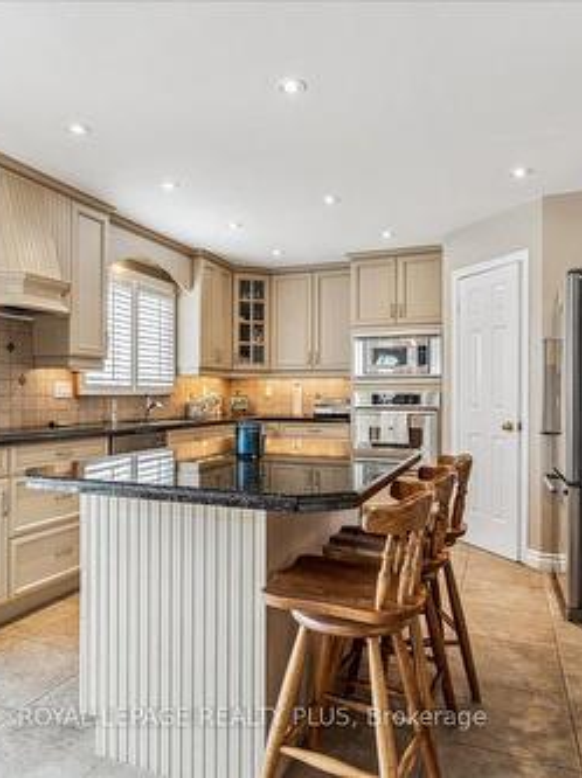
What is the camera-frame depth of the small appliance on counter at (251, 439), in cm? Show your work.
Edges: (249, 418), (249, 460)
Actual span parallel to the image plane ≈ 17.1 cm
Span in pixels = 460 - 418 = 42 px
Focal length ≈ 590 px
Distance = focal length × actual span / span in pixels = 590 × 17.1 / 42 = 240.2 cm
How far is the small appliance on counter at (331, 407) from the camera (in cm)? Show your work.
Edges: (312, 408), (350, 408)
Actual span parallel to the image plane ≈ 40.0 cm
Span in pixels = 350 - 312 = 38 px
Distance = focal length × actual span / span in pixels = 590 × 40.0 / 38 = 621.1 cm
